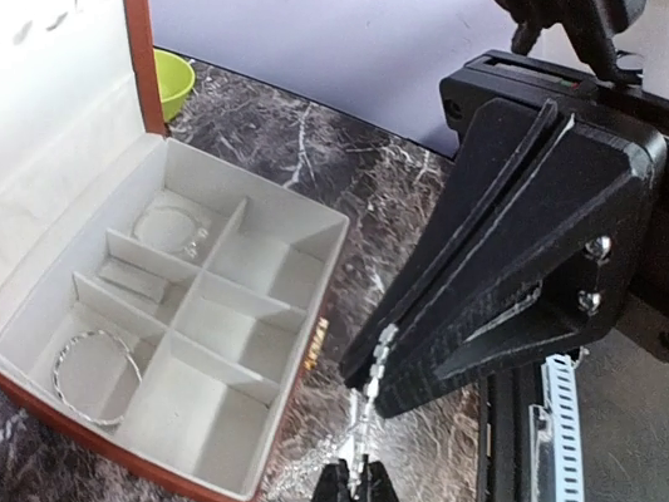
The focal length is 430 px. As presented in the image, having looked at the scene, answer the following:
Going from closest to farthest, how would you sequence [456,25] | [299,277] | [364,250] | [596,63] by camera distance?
1. [596,63]
2. [299,277]
3. [364,250]
4. [456,25]

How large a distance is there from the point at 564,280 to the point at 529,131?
0.040 m

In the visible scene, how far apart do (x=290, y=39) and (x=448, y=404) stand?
51.0cm

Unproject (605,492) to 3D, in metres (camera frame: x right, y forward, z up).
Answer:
(0.264, 0.317, -0.237)

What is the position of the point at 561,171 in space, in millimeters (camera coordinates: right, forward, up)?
(49, 84, 17)

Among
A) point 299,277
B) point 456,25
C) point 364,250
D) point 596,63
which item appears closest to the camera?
point 596,63

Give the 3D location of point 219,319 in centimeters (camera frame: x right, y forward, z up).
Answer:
(-8.7, 31.4, -5.1)

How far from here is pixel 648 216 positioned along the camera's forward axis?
0.081 metres

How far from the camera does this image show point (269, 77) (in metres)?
0.609

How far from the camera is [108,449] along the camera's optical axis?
0.195 m

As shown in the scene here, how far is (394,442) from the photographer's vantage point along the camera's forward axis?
0.983 ft

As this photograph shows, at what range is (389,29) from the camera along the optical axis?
52.7 cm

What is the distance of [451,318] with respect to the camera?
86 mm

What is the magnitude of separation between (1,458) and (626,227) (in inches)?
12.91

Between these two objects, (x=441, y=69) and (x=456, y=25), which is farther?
(x=441, y=69)

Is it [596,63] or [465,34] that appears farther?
[465,34]

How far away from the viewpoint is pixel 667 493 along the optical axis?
33.4cm

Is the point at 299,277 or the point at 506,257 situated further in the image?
the point at 299,277

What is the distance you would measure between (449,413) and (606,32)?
322 mm

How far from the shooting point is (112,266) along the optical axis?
30.2cm

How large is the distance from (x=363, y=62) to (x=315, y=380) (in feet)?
1.471

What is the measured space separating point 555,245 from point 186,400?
258 mm

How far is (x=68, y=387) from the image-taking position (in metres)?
0.237
